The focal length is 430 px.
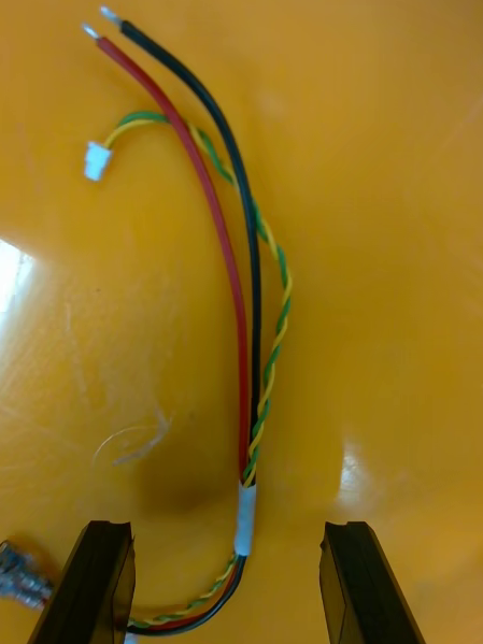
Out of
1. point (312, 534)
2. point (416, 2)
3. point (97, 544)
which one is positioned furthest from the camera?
point (312, 534)

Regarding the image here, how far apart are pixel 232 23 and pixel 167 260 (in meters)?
0.042

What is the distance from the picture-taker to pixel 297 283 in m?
0.088

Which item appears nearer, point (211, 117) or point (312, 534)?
point (211, 117)

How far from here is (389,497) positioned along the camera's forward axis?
0.368 ft

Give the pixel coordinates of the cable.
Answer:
[245, 437]

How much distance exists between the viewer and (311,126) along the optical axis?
76mm

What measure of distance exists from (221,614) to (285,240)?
0.119 metres

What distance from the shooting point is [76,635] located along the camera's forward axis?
0.234 ft

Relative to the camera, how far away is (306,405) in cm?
10.0

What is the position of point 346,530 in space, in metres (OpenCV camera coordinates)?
(0.025, 0.049, 0.099)

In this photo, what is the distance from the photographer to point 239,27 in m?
0.070

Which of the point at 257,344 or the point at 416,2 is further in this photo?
the point at 257,344

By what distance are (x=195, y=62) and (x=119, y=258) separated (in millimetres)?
38

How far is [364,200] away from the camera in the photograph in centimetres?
8.2

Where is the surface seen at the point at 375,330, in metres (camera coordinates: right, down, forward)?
(0.029, 0.002, 0.093)

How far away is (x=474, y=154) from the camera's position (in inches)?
3.11

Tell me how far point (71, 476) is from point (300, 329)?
0.229ft
